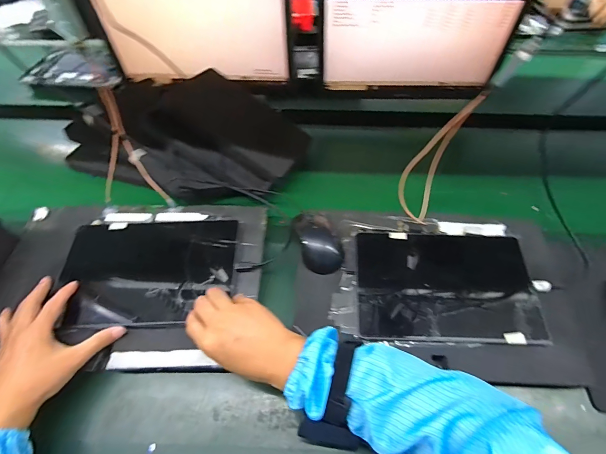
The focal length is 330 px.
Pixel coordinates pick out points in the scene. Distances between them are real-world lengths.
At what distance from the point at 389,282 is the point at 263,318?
0.599 meters

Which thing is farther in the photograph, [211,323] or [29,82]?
[29,82]

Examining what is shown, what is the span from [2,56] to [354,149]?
3.482ft

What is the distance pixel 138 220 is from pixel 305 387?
0.380 meters

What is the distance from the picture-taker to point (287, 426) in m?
0.399

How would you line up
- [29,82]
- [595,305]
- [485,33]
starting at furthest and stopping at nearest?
[29,82] > [485,33] > [595,305]

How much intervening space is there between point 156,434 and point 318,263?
0.299m

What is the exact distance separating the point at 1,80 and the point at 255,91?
827mm

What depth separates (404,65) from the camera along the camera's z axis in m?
0.857

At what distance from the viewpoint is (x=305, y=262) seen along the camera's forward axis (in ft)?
1.631

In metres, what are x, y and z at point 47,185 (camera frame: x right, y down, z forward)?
(-0.483, -0.078, 0.656)

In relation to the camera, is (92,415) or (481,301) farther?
(481,301)

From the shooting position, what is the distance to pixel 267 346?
37.1cm

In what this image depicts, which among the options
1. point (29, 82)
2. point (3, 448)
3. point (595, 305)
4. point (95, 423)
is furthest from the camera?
point (29, 82)

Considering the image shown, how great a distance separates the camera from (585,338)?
439 millimetres

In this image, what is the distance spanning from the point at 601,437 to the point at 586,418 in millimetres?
22

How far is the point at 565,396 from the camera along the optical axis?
40.6cm

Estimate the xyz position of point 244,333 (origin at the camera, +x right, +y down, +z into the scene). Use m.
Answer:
(-0.066, 0.123, 0.374)

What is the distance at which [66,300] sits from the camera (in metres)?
0.452

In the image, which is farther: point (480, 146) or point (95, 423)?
point (480, 146)

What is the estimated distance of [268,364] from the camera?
36.5 cm

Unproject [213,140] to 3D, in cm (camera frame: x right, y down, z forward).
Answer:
(-19.1, -18.5, 72.8)

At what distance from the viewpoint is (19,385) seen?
1.234ft
